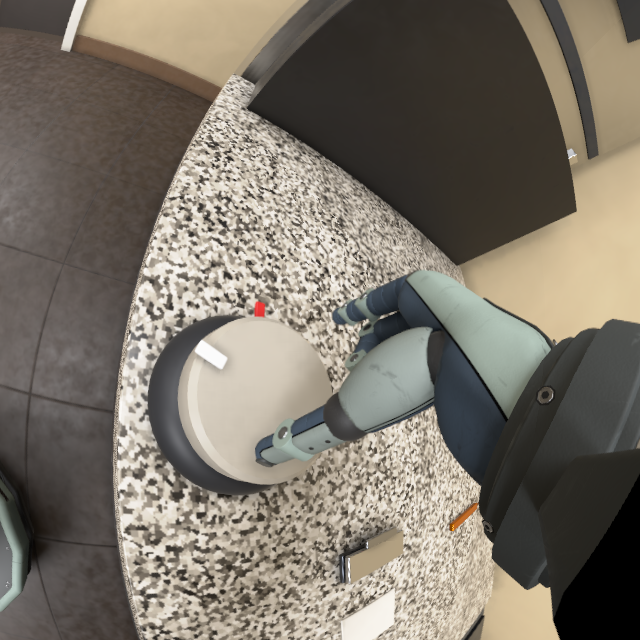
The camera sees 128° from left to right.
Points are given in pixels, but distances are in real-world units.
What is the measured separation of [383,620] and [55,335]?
3.654 ft

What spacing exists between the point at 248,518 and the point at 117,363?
913 millimetres

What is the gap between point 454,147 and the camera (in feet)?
1.244

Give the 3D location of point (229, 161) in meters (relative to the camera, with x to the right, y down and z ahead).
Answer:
(-0.098, -0.171, 0.267)

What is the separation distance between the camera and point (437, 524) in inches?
12.41

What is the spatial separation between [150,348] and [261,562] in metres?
0.177

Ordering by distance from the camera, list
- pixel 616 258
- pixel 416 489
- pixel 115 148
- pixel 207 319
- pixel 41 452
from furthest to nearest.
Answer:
pixel 115 148 → pixel 41 452 → pixel 616 258 → pixel 416 489 → pixel 207 319

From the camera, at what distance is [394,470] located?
28.9 cm

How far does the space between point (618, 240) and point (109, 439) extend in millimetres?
1586

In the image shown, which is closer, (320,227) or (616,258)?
(320,227)

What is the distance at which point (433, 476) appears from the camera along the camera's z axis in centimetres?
34.0

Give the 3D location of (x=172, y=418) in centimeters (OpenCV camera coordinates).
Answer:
(-8.6, 5.7, 14.5)

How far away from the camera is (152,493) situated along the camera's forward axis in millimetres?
133

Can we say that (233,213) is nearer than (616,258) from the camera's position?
Yes

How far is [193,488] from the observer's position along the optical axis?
6.01 inches

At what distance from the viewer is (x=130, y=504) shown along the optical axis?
121 mm

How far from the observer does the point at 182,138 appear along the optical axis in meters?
1.272

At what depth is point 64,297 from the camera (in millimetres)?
722

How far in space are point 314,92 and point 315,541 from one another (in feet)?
1.671

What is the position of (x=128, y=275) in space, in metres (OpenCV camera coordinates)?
(-0.736, -0.171, 0.923)

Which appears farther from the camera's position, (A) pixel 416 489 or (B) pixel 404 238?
(B) pixel 404 238

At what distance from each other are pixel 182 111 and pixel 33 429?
6.015 feet

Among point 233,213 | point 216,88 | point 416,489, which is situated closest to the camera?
point 233,213
